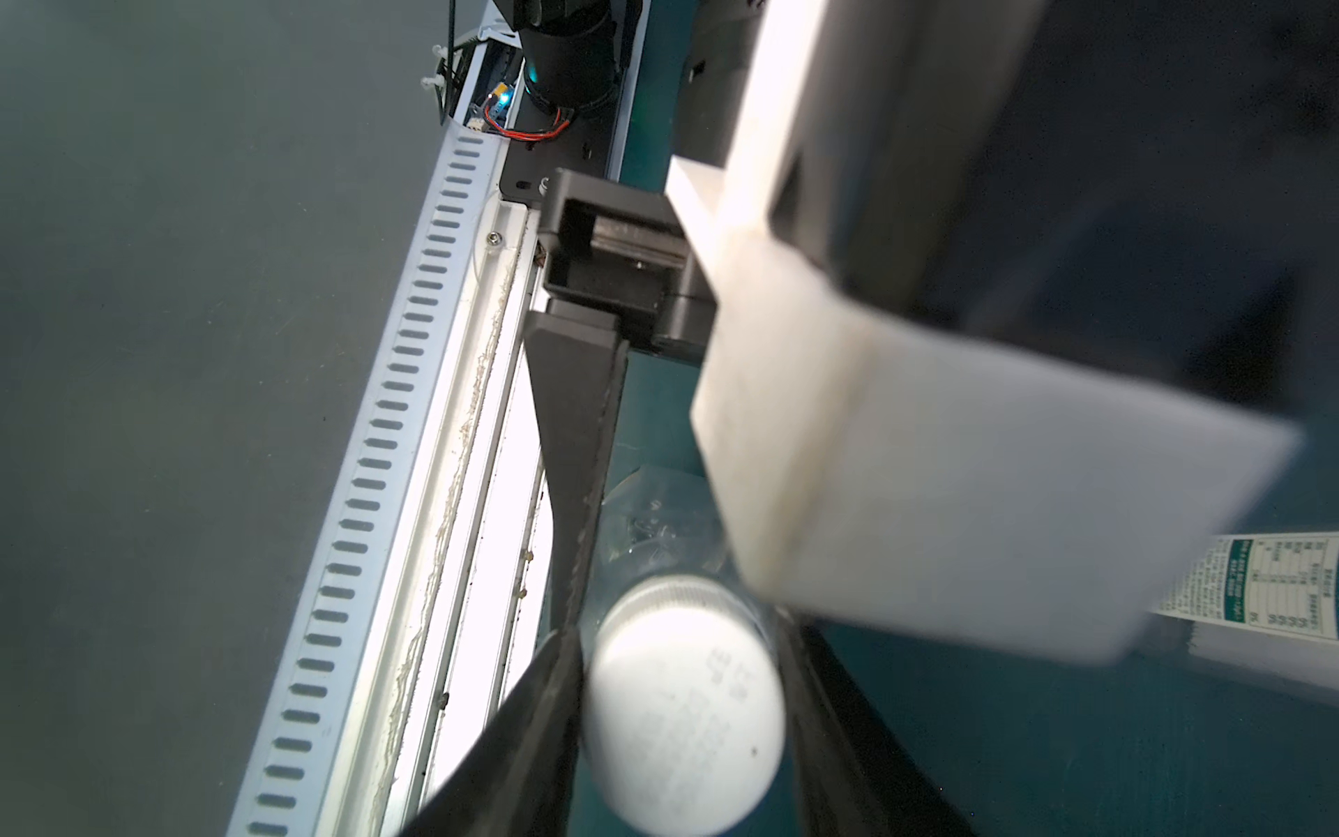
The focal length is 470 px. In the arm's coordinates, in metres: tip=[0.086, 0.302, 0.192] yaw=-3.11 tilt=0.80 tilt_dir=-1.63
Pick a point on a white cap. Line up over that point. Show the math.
White cap: pixel (681, 704)
Spot straight below the gripper: (673, 660)
Error right in the picture ≈ 0.001 m
Error up in the picture ≈ -0.006 m
Picture right, in the arm's axes = (cos(yaw), sin(yaw)) = (cos(-3.11), sin(-3.11)) = (-1.000, -0.032)
Picture up, in the arm's axes = (-sin(yaw), cos(yaw)) = (0.032, -1.000)
Move = error right · picture right + error up · picture up = 0.001 · (-1.000, -0.032) + (-0.006) · (0.032, -1.000) = (-0.001, 0.006) m
Target = tip + move = (0.086, 0.302) + (-0.001, 0.006) = (0.085, 0.308) m
Distance to move = √((-0.001)² + 0.006²) = 0.006 m
Lined up before moving (within 0.02 m)? 0.006 < 0.02, so yes
